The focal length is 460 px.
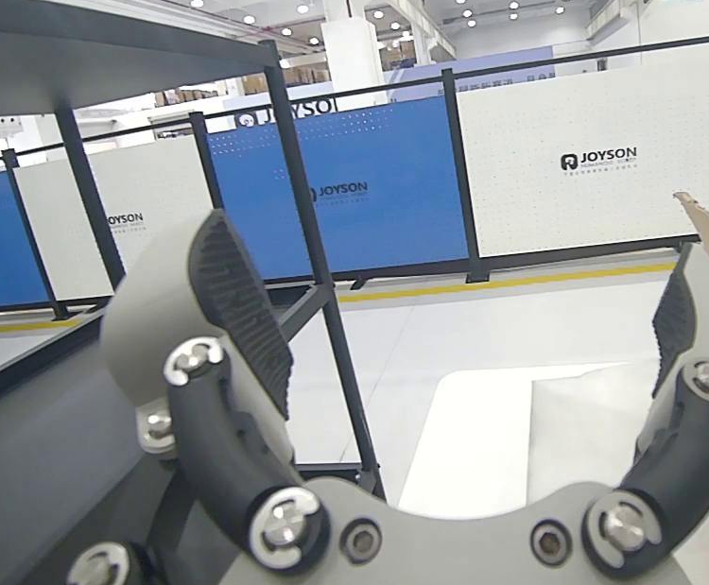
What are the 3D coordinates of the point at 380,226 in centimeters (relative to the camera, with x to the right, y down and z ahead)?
(14.8, -38.0, 261.6)

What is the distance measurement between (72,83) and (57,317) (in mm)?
3485

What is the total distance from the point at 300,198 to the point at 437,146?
73.00 inches

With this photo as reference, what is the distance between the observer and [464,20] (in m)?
5.388

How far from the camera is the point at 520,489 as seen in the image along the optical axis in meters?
0.448

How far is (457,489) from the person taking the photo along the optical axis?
0.474 metres

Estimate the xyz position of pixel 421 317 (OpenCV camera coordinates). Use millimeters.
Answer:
(334, 125, 2288)

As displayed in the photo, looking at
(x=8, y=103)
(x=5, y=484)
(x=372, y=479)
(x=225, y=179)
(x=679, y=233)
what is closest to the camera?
(x=5, y=484)

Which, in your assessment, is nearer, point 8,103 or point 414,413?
point 8,103

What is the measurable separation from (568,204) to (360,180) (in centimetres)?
116.7

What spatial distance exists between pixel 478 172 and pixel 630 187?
0.815 meters

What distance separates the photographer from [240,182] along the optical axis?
275.2cm

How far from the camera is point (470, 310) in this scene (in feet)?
7.342

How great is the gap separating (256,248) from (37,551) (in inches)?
102.56

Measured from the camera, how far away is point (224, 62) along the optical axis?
0.551 metres

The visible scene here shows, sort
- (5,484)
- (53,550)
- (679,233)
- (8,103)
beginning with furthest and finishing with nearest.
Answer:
(679,233), (8,103), (5,484), (53,550)

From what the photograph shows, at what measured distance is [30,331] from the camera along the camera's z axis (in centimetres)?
343.7

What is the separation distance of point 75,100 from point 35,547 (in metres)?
0.571

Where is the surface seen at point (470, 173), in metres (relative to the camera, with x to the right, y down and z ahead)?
(0.618, -0.642, 2.342)

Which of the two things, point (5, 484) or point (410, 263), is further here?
point (410, 263)

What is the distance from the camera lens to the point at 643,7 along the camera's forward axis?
468.8cm

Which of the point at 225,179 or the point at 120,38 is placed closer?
the point at 120,38

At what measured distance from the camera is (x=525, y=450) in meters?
0.493
